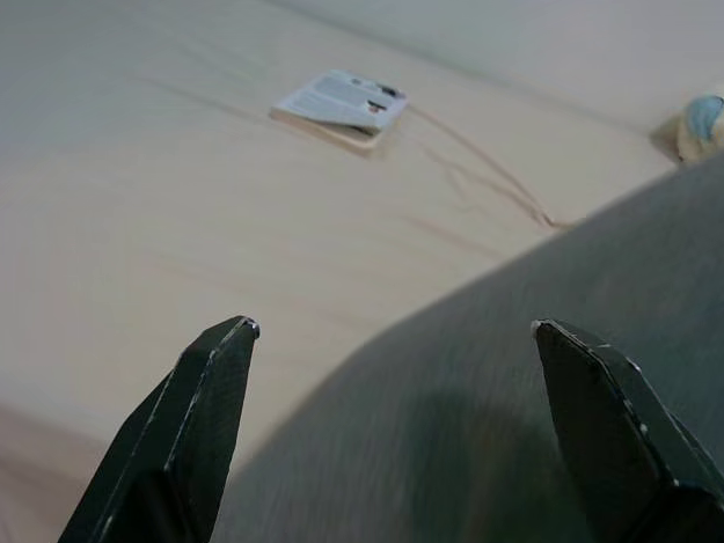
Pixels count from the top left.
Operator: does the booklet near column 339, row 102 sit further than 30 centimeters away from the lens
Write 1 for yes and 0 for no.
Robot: 1
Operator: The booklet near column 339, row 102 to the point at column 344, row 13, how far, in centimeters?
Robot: approx 33.5 centimeters
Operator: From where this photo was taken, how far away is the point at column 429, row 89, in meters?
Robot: Maybe 0.790 meters.
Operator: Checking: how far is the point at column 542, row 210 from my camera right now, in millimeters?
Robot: The camera is 631 millimeters from the point at column 542, row 210.
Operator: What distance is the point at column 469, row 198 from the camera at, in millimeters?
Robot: About 594 millimeters from the camera.
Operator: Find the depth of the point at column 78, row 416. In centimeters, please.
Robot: The camera is 30.6 centimeters from the point at column 78, row 416.
